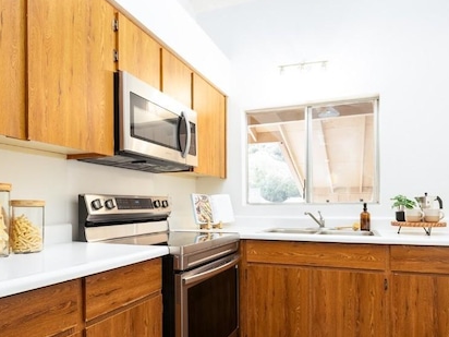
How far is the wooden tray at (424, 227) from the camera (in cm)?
214.0
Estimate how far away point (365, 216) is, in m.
2.455
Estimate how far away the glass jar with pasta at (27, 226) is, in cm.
137.9
